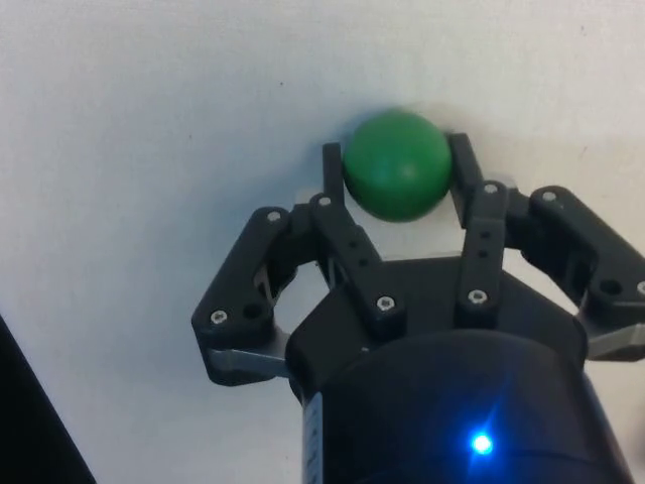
Q1. The green ball at (396, 164) — depth?
A1. 23.4 cm

Q2. Please work out how wide the green ball at (396, 164) is.
A2. 4.6 cm

